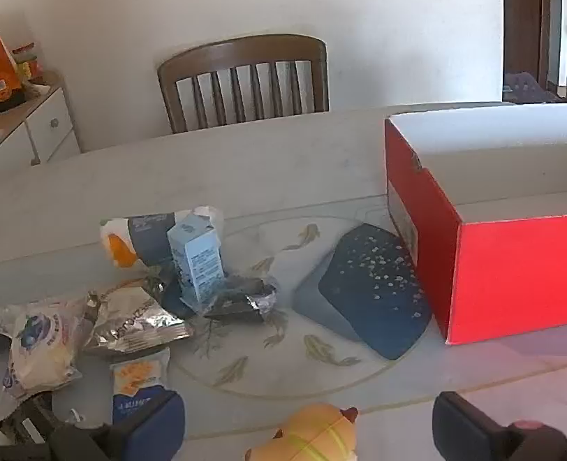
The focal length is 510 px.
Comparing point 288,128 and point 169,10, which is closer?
point 288,128

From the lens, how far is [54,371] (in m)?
0.364

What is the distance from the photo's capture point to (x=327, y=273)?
0.471m

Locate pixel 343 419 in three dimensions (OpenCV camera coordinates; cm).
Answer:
(3.5, 11.0, 28.8)

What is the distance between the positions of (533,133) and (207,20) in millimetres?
1064

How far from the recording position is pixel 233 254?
1.689ft

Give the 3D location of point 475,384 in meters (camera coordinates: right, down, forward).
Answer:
(0.134, 0.106, 0.335)

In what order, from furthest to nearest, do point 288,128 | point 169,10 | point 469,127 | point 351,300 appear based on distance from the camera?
point 169,10, point 288,128, point 469,127, point 351,300

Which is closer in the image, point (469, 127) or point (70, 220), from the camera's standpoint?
point (469, 127)

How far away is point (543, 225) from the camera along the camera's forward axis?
31.0cm

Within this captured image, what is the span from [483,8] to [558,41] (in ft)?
6.346

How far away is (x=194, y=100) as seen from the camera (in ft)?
4.622

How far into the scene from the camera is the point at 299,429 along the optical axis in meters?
0.274

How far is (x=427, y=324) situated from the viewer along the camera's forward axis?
0.394 meters

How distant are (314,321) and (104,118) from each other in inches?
48.49

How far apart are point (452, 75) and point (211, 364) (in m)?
1.332

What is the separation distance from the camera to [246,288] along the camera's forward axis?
423mm

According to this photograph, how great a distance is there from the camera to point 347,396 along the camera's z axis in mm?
345

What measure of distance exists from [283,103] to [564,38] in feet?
7.672

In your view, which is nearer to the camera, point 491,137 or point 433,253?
point 433,253

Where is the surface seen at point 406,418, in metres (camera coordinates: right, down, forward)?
(0.081, 0.124, 0.321)

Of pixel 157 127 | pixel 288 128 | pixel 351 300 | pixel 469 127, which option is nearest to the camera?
pixel 351 300

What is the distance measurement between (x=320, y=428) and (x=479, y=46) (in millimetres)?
1425
